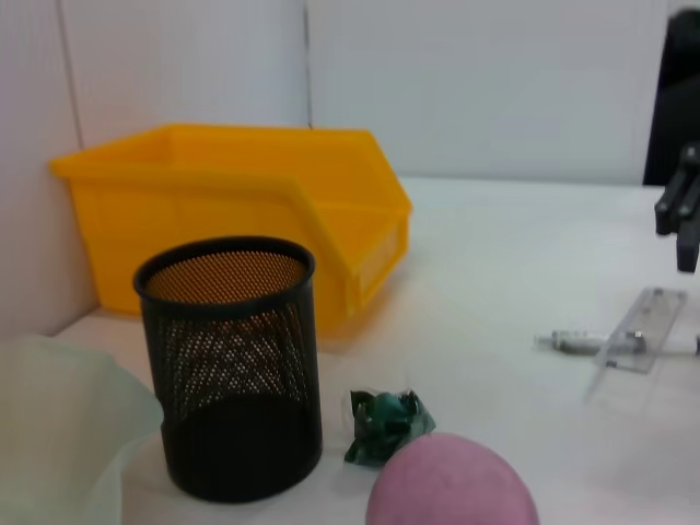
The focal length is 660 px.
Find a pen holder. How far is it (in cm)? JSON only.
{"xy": [238, 356], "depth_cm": 28.5}
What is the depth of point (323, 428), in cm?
36.2
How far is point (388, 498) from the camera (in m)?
0.245
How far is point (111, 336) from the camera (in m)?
0.471
